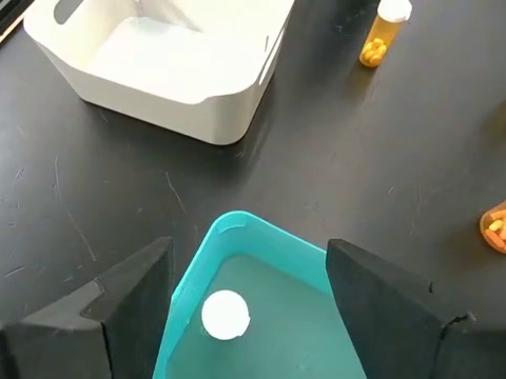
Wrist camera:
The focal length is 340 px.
L/R of the white bin at pixel x=166, y=59 w.r.t. gripper: left
the white bin at pixel x=166, y=59 vert. offset from the gripper's centerline, wrist cam: up: 65 mm
gripper centering move for the white cap at pixel x=226, y=319: left: 7 mm; down: 87 mm
the bottle at pixel x=378, y=43 left or right of hand: right
fingertip plane to the white bin at pixel x=166, y=59: 283 mm
